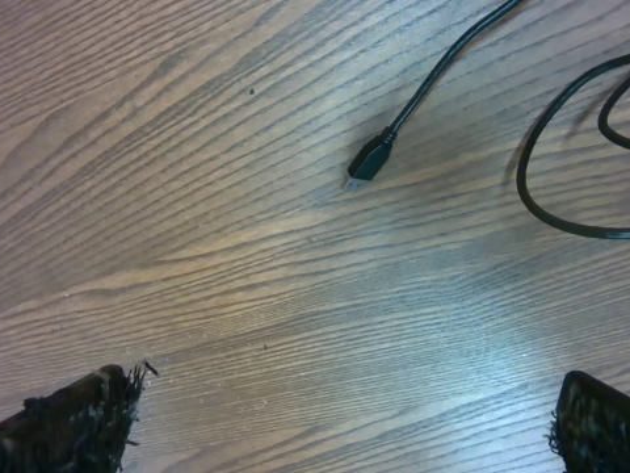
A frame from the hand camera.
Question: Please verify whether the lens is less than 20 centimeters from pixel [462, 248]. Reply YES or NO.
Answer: NO.

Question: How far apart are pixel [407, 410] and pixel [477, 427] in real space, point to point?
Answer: 5 centimeters.

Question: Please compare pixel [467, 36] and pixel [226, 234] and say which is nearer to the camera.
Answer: Pixel [467, 36].

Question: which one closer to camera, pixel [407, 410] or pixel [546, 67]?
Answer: Pixel [546, 67].

